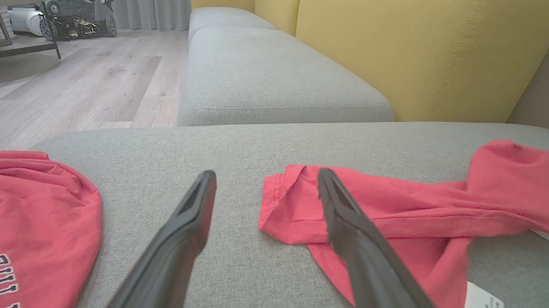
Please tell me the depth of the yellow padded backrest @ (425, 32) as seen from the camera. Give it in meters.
0.658 metres
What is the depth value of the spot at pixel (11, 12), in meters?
2.374 metres
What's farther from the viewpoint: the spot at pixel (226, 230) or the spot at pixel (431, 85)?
The spot at pixel (431, 85)
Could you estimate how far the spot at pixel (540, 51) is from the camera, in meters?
0.630 metres
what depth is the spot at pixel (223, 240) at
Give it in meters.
0.231 metres
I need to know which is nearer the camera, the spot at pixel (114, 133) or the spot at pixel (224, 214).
The spot at pixel (224, 214)
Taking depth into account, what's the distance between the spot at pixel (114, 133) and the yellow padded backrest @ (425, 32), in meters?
0.735 metres
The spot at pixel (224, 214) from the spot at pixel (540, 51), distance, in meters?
0.859 metres
